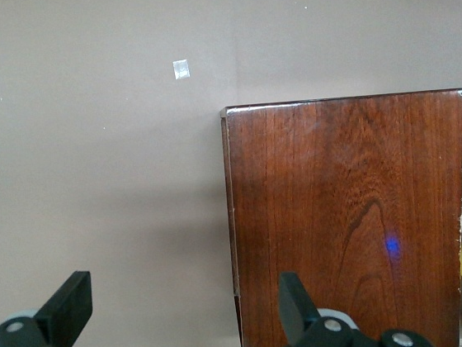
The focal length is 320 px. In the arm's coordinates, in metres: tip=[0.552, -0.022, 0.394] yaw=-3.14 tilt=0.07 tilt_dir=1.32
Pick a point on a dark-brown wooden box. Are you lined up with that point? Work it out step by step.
Dark-brown wooden box: at (344, 187)
Where the gripper would land: (203, 163)
Gap right in the image ≈ 0.160 m
Gap up in the image ≈ 0.004 m
Image right, in the arm's axes = (cos(yaw), sin(yaw)) = (cos(-3.14), sin(-3.14)) = (-1.000, -0.002)
Image up, in the arm's axes = (-sin(yaw), cos(yaw)) = (0.002, -1.000)
Move = gap right * image right + gap up * image up = 0.160 * (-1.000, -0.002) + 0.004 * (0.002, -1.000) = (-0.160, -0.004) m
Goal = tip + move = (0.552, -0.022) + (-0.160, -0.004) = (0.392, -0.026) m
Length of the move = sqrt((-0.160)^2 + (-0.004)^2) = 0.160 m
Lined up (within 0.02 m)? 0.160 >= 0.02, so no
